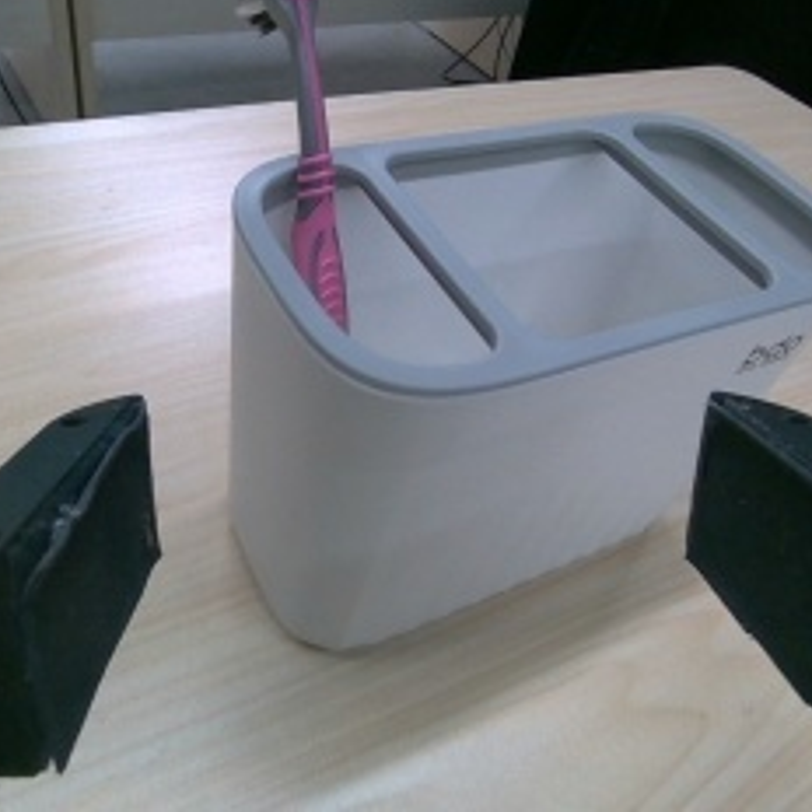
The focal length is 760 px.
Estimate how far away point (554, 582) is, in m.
0.238
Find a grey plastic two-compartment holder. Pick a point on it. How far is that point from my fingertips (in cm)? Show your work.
Where the fingertips would meet: at (415, 442), depth ≈ 11.4 cm
Grey plastic two-compartment holder: at (600, 271), depth ≈ 24.3 cm
Forward = object depth − fingertip depth = 24.3 − 11.4 = 12.9 cm
Right of the fingertips ≈ 7.0 cm
Down from the fingertips ≈ -4.6 cm
Total distance = √(forward² + right² + down²) = √(12.9² + 7.0² + (-4.6)²) = 15.4 cm
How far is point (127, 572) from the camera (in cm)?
9.0
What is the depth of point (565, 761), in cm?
20.1
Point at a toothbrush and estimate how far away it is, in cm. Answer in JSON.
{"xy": [316, 225], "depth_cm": 16.9}
